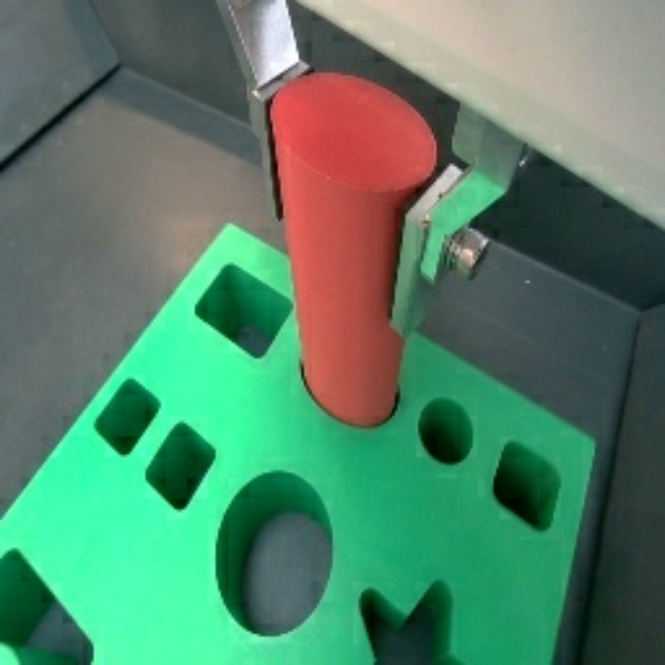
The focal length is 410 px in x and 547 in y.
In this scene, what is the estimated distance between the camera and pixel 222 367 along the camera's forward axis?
0.727 feet

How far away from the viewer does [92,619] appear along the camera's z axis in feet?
0.558

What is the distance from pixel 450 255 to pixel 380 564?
0.111 m

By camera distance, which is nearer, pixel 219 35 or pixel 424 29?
pixel 424 29

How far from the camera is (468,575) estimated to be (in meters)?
0.171

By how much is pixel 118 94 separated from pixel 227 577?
40.9cm

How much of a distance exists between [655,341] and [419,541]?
20.0cm

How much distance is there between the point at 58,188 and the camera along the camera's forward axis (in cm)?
37.1

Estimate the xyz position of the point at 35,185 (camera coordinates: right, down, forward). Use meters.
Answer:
(-0.271, -0.103, 0.374)

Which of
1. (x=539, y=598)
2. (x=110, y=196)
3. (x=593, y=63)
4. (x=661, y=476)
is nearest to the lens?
(x=593, y=63)

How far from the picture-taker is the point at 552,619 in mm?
162

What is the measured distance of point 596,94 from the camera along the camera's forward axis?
2.43 inches

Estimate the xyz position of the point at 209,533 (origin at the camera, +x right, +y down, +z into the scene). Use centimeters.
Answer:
(-5.3, 6.9, 18.3)

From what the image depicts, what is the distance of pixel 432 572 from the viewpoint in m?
0.172

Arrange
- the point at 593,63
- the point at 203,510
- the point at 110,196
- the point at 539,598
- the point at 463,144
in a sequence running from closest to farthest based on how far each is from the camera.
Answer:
the point at 593,63
the point at 463,144
the point at 539,598
the point at 203,510
the point at 110,196

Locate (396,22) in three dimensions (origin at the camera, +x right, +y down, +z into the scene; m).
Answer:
(0.014, -0.045, 0.077)

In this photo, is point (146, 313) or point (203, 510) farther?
point (146, 313)

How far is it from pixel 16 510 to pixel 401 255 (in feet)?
0.662

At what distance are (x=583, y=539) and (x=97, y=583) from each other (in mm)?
247

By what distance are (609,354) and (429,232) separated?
0.232 meters

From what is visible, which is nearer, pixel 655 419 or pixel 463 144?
pixel 463 144

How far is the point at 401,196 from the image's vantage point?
4.35 inches

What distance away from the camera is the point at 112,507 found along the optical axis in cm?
19.1
